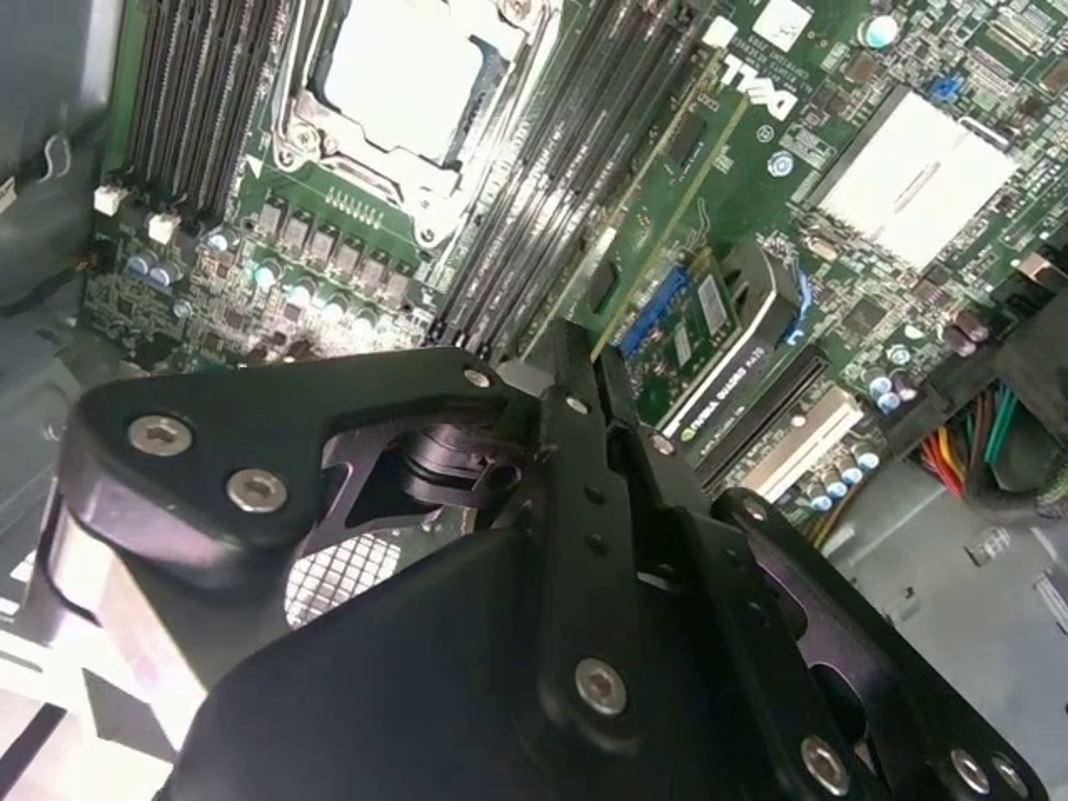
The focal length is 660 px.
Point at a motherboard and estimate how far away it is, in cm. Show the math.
Pixel: (785, 201)
Endpoints: (104, 259), (1050, 259)
Apparent size = 1050 - 104 = 946 px
True size ~ 35.0 cm
Distance from the camera = focal length * true size / apparent size = 660 * 35.0 / 946 = 24.4 cm
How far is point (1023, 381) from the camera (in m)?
0.203
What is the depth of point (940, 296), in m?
0.235
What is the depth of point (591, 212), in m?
0.232
